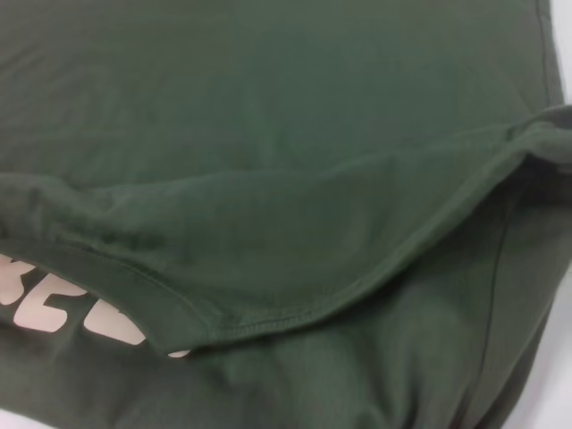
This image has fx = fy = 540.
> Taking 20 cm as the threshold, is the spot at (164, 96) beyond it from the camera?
yes
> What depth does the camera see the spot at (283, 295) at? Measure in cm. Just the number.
24.4
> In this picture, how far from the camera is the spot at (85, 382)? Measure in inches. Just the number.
9.2
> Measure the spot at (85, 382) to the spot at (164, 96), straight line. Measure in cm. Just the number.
20.3
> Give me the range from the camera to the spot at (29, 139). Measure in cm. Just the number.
36.2
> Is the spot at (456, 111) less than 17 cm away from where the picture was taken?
no
